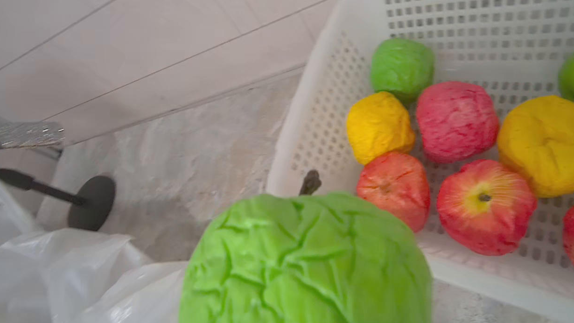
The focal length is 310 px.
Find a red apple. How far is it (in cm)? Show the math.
Pixel: (485, 196)
Opposite edges: (463, 244), (507, 168)
Size in the image = √((507 - 463)² + (244 - 168)²) = 88 px
True size ≈ 6.7 cm
Depth = focal length × true size / size in the image = 310 × 6.7 / 88 = 23.6 cm
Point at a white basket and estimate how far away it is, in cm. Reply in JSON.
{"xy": [501, 15], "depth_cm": 31.2}
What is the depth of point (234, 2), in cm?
43.3
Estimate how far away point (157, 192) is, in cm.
54.9
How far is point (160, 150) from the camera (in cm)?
59.4
